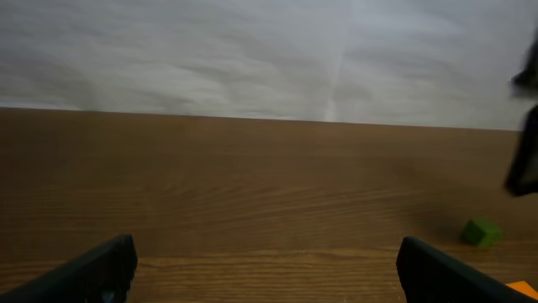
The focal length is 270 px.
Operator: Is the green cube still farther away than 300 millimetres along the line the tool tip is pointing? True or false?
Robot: false
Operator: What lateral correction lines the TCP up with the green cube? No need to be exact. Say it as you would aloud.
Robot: right two hundred seventy-two millimetres
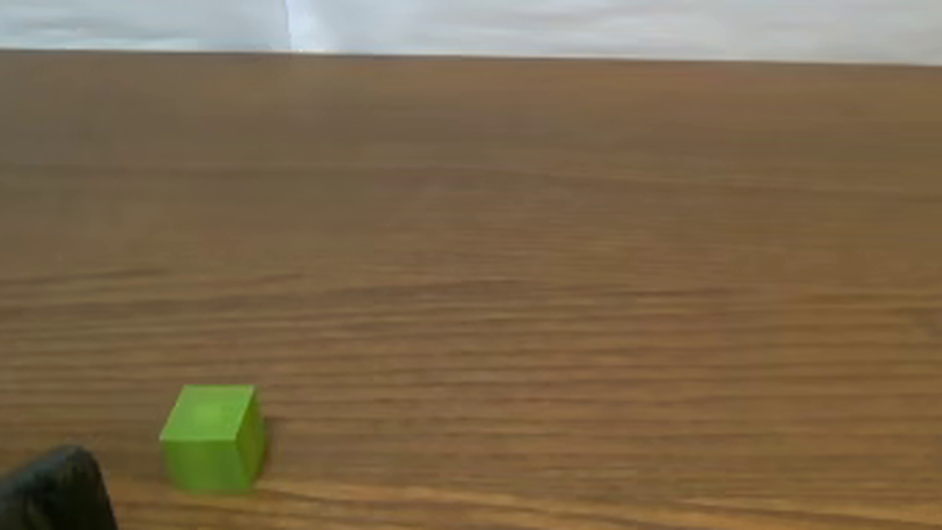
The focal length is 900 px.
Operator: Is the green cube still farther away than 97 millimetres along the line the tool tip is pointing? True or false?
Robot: true
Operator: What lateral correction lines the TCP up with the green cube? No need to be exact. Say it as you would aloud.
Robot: left one hundred sixteen millimetres
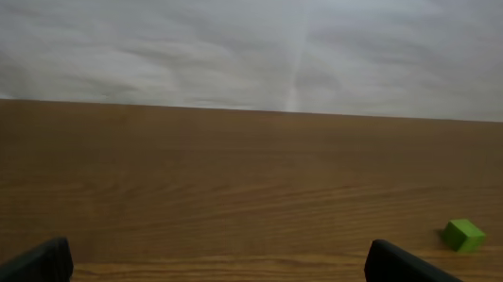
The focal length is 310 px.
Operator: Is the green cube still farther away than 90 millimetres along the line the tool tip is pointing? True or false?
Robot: true
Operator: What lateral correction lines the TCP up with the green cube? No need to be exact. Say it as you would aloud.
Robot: right two hundred seventy-four millimetres
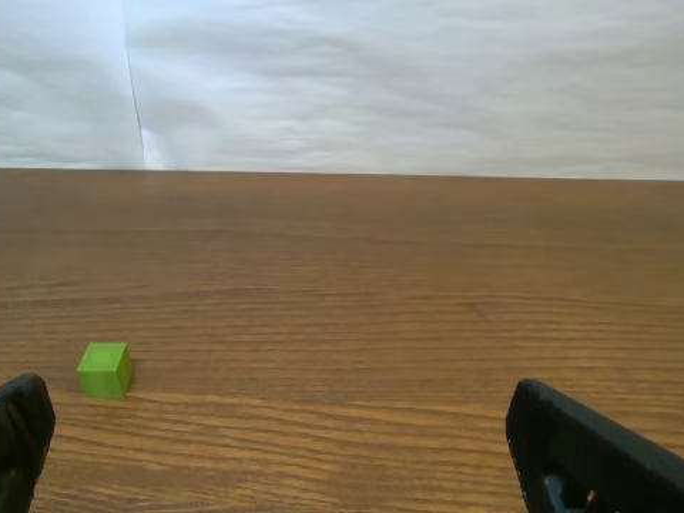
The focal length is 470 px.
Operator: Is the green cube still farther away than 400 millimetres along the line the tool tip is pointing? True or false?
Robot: false
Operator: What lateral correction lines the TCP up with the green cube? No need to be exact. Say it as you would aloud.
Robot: left one hundred sixteen millimetres
